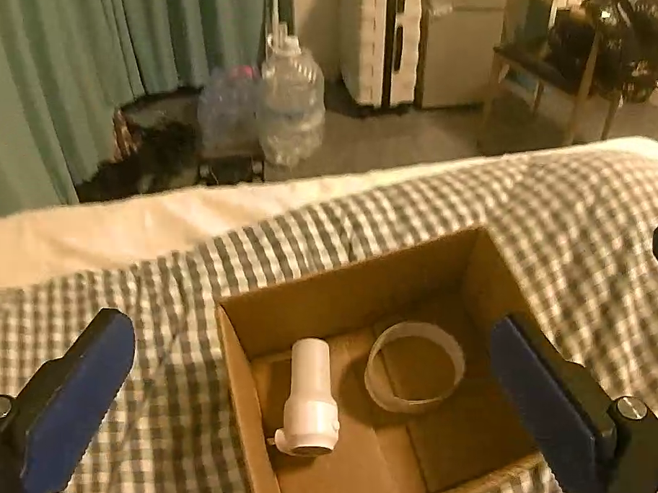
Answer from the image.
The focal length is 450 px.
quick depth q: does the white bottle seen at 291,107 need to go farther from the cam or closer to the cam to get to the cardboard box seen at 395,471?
closer
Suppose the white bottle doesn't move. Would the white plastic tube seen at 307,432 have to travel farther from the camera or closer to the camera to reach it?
farther
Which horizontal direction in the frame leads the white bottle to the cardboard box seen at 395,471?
right
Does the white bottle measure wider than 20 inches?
No.
